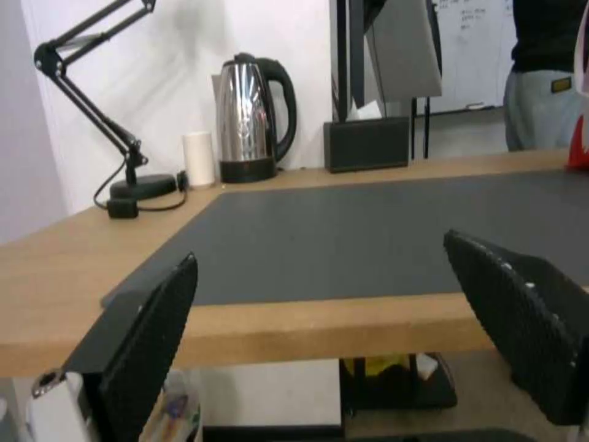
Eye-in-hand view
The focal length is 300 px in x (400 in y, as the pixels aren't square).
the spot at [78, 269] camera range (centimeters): 31.8
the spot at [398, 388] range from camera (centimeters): 125.2
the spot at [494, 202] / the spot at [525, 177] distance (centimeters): 20.1
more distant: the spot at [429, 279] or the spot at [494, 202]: spot at [494, 202]
